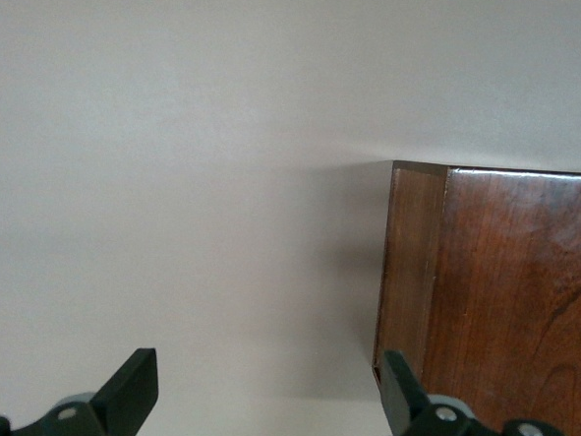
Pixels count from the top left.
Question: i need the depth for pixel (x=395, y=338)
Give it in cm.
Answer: approximately 50.7 centimetres

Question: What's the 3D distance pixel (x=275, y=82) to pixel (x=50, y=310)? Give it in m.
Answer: approximately 0.515 metres

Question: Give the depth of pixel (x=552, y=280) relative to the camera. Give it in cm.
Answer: approximately 38.3 centimetres

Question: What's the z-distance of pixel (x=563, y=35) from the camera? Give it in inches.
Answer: approximately 21.3 inches

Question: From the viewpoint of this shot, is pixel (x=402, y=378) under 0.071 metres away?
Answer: no

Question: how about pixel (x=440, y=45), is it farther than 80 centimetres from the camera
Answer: no

